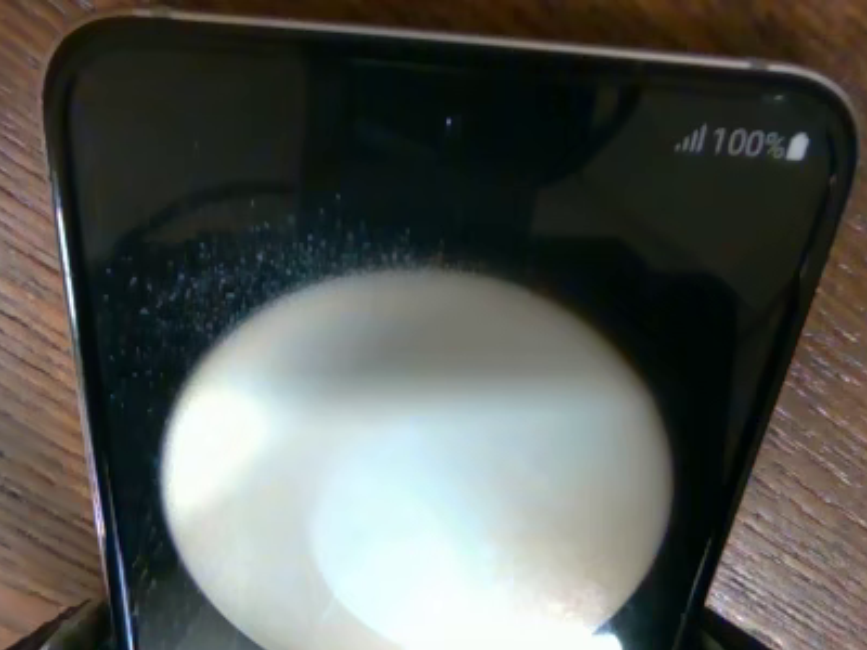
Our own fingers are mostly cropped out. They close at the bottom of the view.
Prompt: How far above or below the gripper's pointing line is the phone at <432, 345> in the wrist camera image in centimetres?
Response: For the arm to point straight at the phone at <432, 345>, its up/down shift in the gripper's own frame is 4.6 centimetres up.

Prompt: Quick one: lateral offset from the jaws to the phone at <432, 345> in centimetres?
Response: Relative to the jaws, the side-to-side position of the phone at <432, 345> is 0.3 centimetres right.

